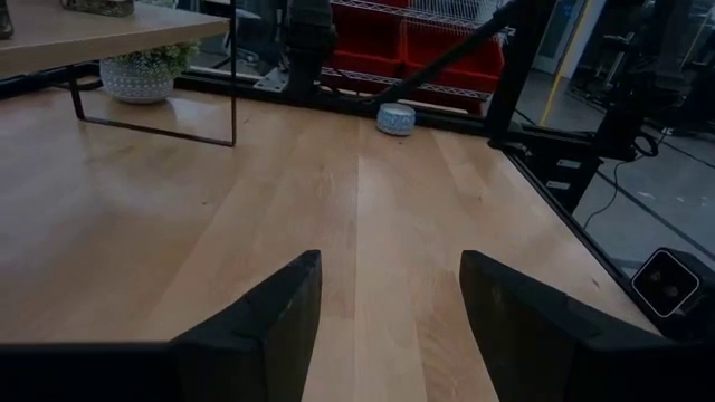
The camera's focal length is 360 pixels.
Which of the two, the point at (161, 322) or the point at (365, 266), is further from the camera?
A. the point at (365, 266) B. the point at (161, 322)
A. the point at (365, 266)
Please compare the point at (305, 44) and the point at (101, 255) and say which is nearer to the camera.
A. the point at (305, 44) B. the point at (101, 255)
B. the point at (101, 255)
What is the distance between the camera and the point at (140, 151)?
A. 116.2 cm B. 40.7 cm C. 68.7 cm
B. 40.7 cm
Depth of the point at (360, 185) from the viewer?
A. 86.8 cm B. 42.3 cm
B. 42.3 cm
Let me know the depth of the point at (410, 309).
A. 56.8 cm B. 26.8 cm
B. 26.8 cm
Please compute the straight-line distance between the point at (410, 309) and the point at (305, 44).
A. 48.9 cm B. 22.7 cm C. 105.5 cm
A. 48.9 cm
